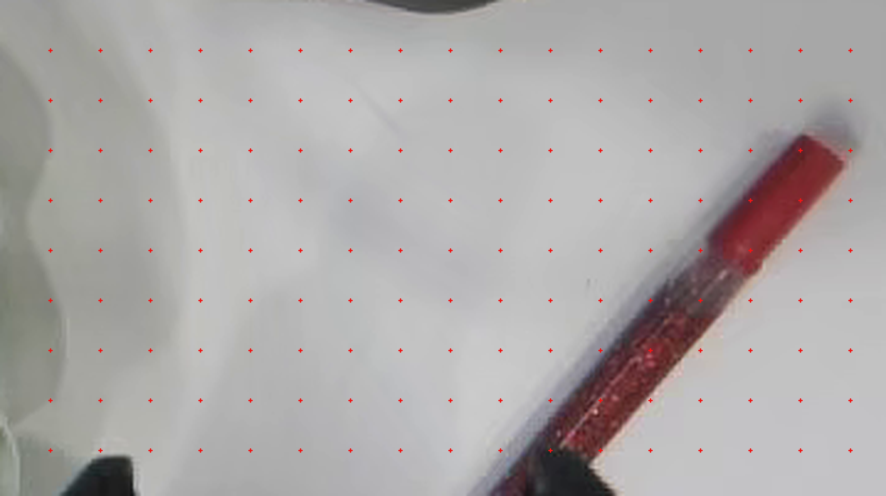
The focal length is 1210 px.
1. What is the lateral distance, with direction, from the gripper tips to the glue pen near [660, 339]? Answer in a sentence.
Measured sideways from the fingers, the position of the glue pen near [660, 339] is 0.08 metres right.
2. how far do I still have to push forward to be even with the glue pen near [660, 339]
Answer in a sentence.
Ignoring sideways offset, the glue pen near [660, 339] is ahead of the fingertips along the gripper's pointing direction by 0.15 metres.
